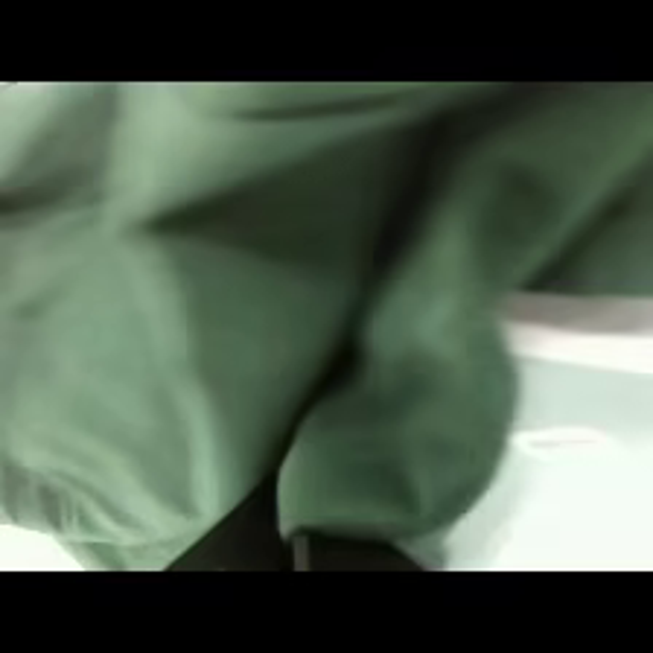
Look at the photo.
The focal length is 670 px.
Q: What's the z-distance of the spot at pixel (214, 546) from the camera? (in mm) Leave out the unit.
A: 140
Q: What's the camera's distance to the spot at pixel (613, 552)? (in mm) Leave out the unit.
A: 150
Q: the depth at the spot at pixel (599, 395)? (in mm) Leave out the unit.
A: 140
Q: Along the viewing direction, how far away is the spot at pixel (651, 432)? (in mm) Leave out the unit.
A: 135
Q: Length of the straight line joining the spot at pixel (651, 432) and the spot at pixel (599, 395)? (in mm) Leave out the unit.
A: 12
